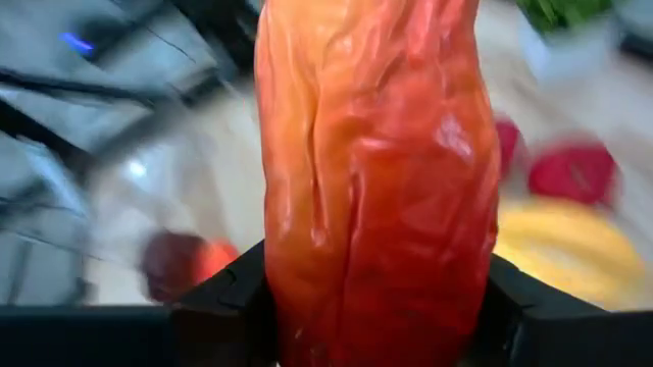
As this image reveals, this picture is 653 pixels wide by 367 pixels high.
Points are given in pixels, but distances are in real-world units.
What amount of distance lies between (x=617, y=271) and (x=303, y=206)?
0.847 feet

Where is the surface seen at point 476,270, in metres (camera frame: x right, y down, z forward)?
(0.028, 0.016, 0.063)

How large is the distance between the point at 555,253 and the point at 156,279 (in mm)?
362

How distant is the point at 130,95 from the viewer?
600mm

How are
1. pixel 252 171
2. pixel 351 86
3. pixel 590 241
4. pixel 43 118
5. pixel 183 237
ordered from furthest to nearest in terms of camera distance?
pixel 43 118 → pixel 252 171 → pixel 183 237 → pixel 590 241 → pixel 351 86

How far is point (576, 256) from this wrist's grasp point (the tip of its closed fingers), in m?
0.197

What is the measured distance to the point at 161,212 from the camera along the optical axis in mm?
468

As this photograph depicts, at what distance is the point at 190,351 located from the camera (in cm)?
4.0

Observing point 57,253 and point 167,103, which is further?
point 167,103

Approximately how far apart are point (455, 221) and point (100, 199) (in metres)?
0.615

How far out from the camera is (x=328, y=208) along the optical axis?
6.1cm

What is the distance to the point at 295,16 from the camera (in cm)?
6.6

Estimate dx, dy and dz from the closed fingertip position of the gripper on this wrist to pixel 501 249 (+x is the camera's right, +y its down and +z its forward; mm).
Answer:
(117, 29, 133)

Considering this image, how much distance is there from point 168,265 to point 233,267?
1.040ft

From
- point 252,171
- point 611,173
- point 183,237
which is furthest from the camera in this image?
point 252,171

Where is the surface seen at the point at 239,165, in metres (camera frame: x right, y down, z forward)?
(-0.123, -0.027, 0.463)

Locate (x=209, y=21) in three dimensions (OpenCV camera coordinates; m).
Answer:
(-0.187, -0.260, 0.525)

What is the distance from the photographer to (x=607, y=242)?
0.220 meters

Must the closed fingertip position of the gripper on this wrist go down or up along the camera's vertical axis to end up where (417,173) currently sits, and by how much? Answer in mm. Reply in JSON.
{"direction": "up", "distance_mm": 21}

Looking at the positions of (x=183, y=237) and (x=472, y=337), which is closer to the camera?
(x=472, y=337)

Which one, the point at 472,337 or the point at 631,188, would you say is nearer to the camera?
the point at 472,337

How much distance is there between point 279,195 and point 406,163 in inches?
1.01

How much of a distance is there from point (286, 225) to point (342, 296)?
17mm

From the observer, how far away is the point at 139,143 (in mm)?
582

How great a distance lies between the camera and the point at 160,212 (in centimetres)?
46.8

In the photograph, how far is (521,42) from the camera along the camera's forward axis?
373mm

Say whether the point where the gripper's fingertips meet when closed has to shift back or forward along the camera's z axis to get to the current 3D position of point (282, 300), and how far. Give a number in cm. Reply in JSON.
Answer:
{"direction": "back", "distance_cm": 4.2}
